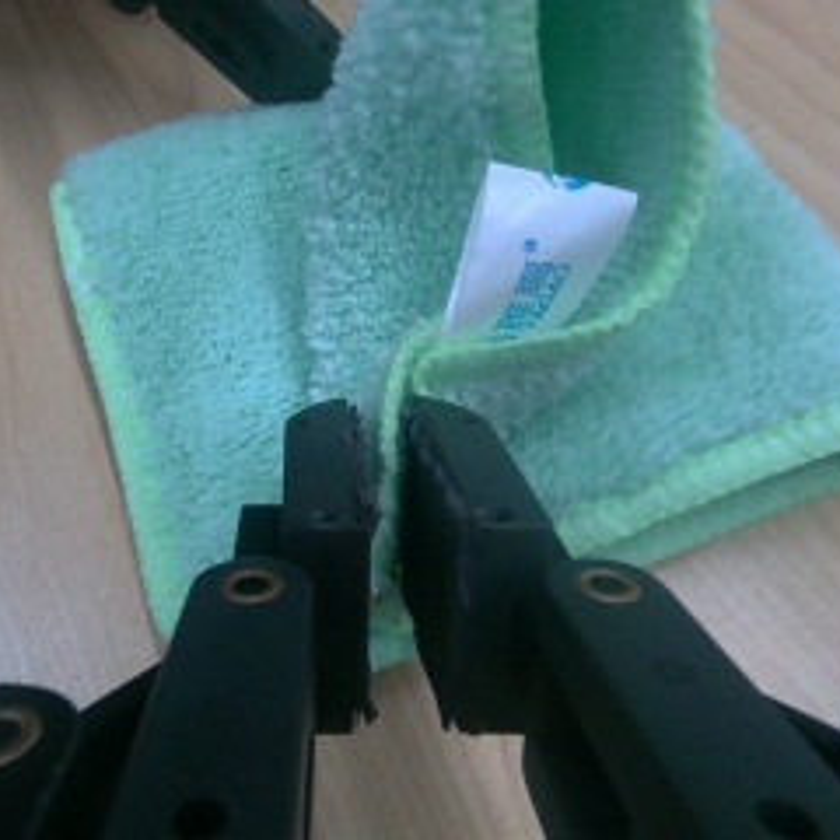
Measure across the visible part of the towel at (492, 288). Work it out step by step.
Actual span ≈ 13.2 cm
Edges: (114, 434), (774, 180)
Span in the image = √((774 − 114)² + (434 − 180)²) = 707 px
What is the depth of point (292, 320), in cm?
15.0
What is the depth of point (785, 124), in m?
0.17
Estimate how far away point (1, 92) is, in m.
0.21
